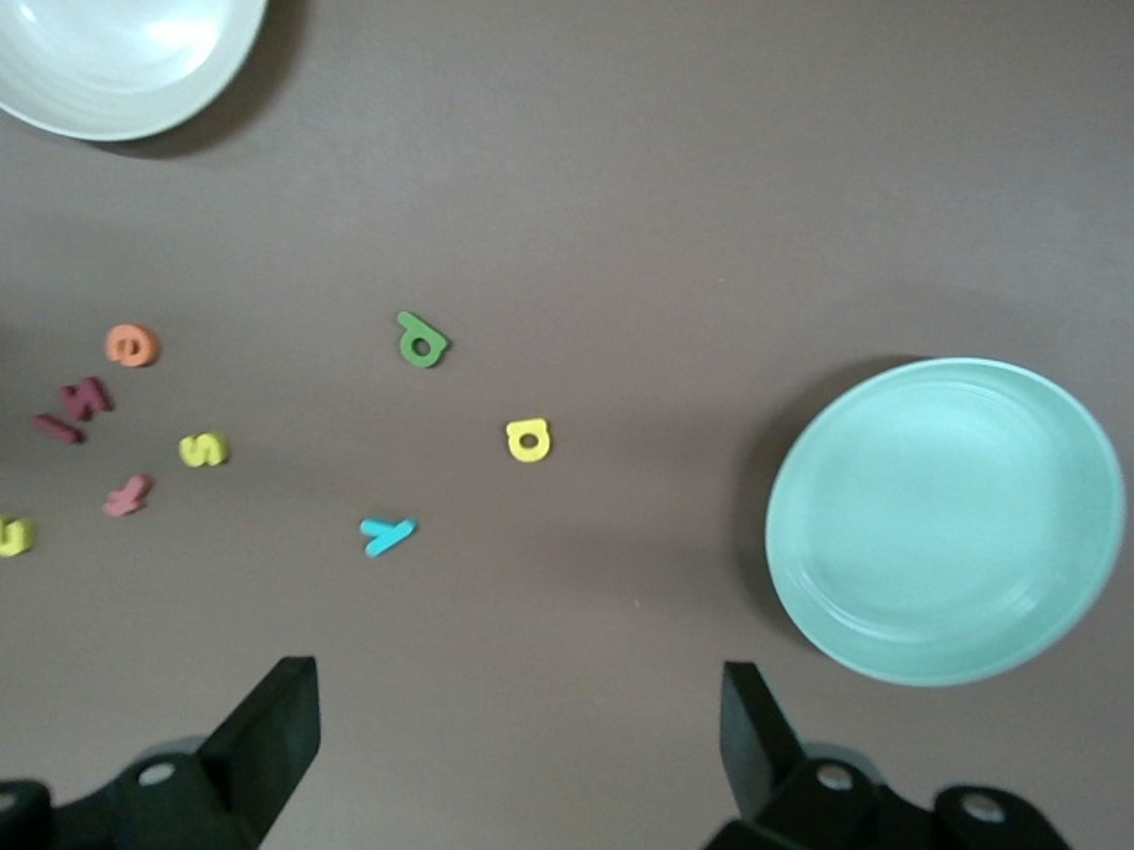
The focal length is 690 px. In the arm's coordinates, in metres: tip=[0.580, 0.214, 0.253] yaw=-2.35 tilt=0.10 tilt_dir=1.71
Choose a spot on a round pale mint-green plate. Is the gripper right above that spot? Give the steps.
Round pale mint-green plate: pixel (947, 509)
Where the gripper would land: (574, 444)
Error right in the picture ≈ 0.223 m
Error up in the picture ≈ -0.038 m
Picture right, in the arm's axes = (cos(yaw), sin(yaw)) = (cos(-2.35), sin(-2.35)) = (-0.703, -0.711)
Picture up, in the arm's axes = (-sin(yaw), cos(yaw)) = (0.711, -0.703)
Move = error right · picture right + error up · picture up = 0.223 · (-0.703, -0.711) + (-0.038) · (0.711, -0.703) = (-0.184, -0.132) m
Target = tip + move = (0.580, 0.214) + (-0.184, -0.132) = (0.396, 0.082) m
Length of the move = √((-0.184)² + (-0.132)²) = 0.226 m
Lined up (within 0.02 m)? 0.226 ≥ 0.02, so no
